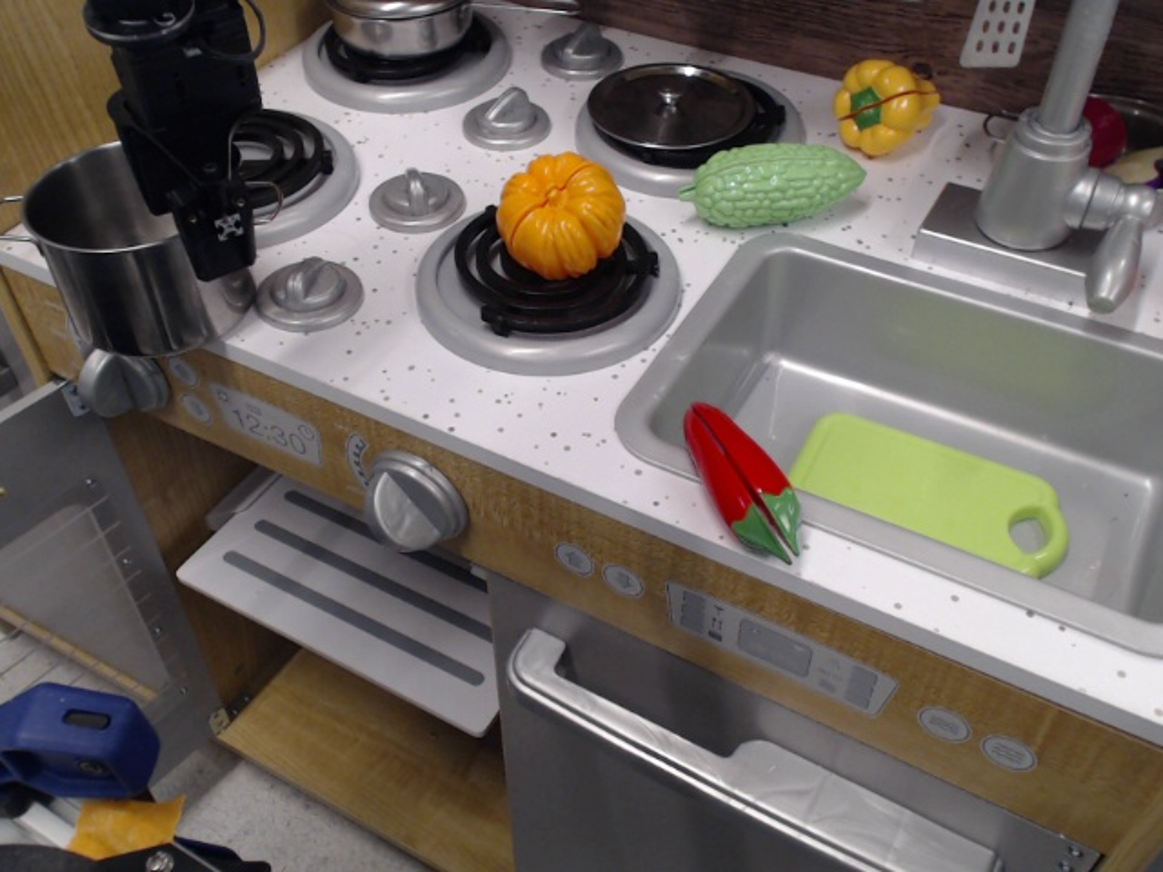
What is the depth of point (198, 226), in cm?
44.4
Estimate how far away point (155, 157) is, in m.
0.493
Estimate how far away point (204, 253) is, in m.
0.467
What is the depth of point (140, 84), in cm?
41.8
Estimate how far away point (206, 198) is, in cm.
43.7
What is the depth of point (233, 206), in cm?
44.7
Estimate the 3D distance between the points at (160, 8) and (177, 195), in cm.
7.1
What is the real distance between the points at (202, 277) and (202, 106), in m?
0.072
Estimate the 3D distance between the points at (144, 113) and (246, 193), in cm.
4.7
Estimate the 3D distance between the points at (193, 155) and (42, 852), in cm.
26.9
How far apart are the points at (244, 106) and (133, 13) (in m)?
0.058
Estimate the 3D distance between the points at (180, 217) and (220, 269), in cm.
4.3
